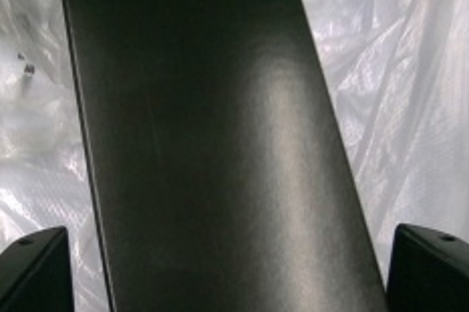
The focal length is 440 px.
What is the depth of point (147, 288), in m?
0.072
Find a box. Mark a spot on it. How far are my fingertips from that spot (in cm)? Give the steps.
Where the fingertips would meet: pixel (225, 244), depth: about 11.2 cm
Box: pixel (238, 228), depth: about 7.4 cm
Ahead = object depth - fingertip depth = 7.4 - 11.2 = -3.8 cm
Right of the fingertips: about -0.1 cm
Down from the fingertips: about -0.5 cm
Straight-line distance = sqrt(ahead^2 + right^2 + down^2) = sqrt((-3.8)^2 + (-0.1)^2 + (-0.5)^2) = 3.8 cm
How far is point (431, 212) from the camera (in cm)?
13.0
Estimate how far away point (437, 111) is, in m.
0.138
